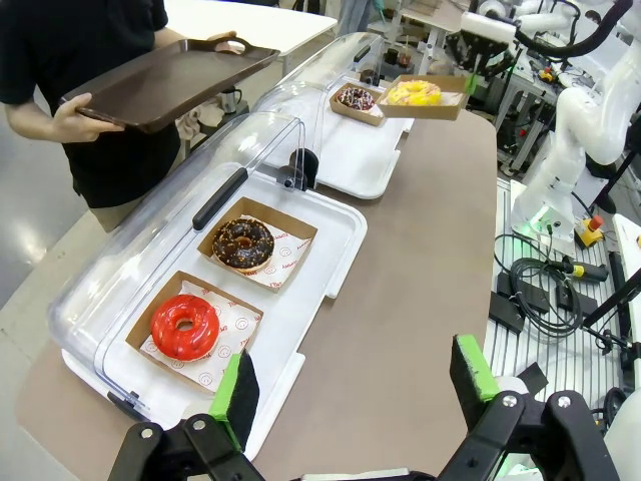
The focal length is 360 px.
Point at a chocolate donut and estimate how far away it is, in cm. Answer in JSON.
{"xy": [243, 243], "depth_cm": 53.5}
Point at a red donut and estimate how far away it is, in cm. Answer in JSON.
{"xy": [190, 345], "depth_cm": 42.1}
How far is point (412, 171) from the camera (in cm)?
75.2
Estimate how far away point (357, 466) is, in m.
0.391
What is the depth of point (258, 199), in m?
0.621
